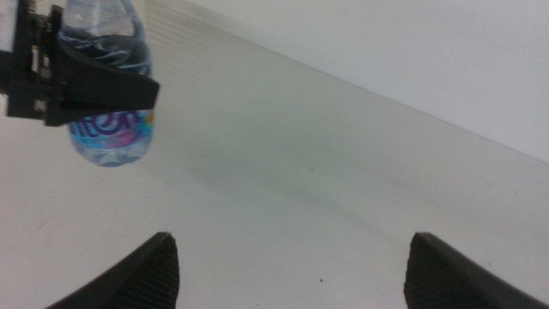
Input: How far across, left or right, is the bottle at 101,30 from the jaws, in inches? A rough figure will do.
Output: 5 in left or so.
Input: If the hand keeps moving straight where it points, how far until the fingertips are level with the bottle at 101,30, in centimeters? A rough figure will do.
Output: About 18 cm.
